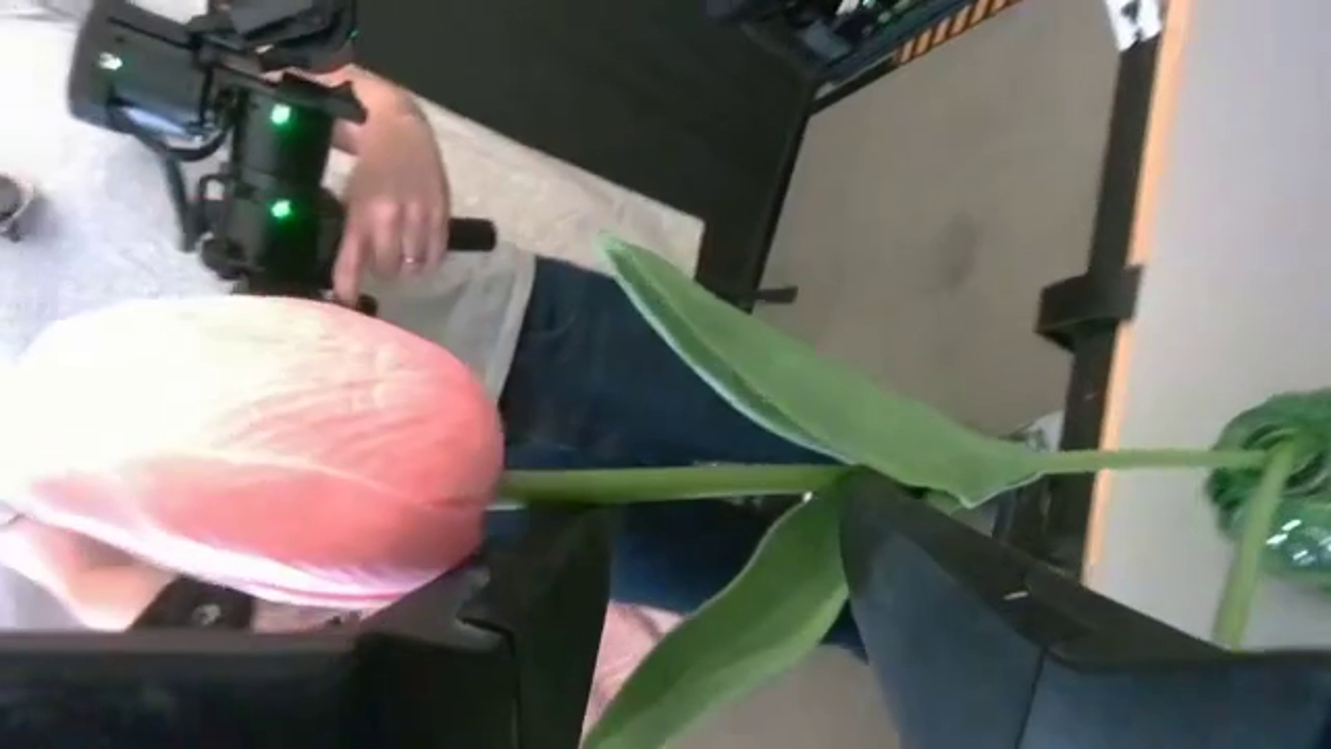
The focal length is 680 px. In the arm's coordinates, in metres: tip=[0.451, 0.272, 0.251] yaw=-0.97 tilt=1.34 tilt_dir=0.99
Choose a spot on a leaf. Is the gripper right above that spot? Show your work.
Leaf: pixel (728, 623)
Going straight down, the gripper lands at: (733, 494)
Offset right in the picture ≈ -0.013 m
Offset up in the picture ≈ -0.015 m
Picture right, in the arm's axes = (cos(yaw), sin(yaw)) = (cos(-0.97), sin(-0.97)) = (0.565, -0.825)
Picture up, in the arm's axes = (-sin(yaw), cos(yaw)) = (0.825, 0.565)
Move = offset right · picture right + offset up · picture up = -0.013 · (0.565, -0.825) + (-0.015) · (0.825, 0.565) = (-0.020, 0.002) m
Target = tip + move = (0.451, 0.272) + (-0.020, 0.002) = (0.431, 0.274) m
Length of the move = √((-0.020)² + 0.002²) = 0.02010 m
Lined up (within 0.02 m)? 0.02010 ≥ 0.02, so no
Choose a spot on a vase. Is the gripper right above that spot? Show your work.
Vase: pixel (1290, 469)
Going straight down, the gripper lands at: (733, 494)
Offset right in the picture ≈ 0.034 m
Offset up in the picture ≈ 0.052 m
Picture right, in the arm's axes = (cos(yaw), sin(yaw)) = (cos(-0.97), sin(-0.97)) = (0.565, -0.825)
Picture up, in the arm's axes = (-sin(yaw), cos(yaw)) = (0.825, 0.565)
Move = offset right · picture right + offset up · picture up = 0.034 · (0.565, -0.825) + 0.052 · (0.825, 0.565) = (0.062, 0.001) m
Target = tip + move = (0.451, 0.272) + (0.062, 0.001) = (0.513, 0.273) m
Length of the move = √(0.062² + 0.001²) = 0.062 m
Lined up (within 0.02 m)? 0.062 ≥ 0.02, so no
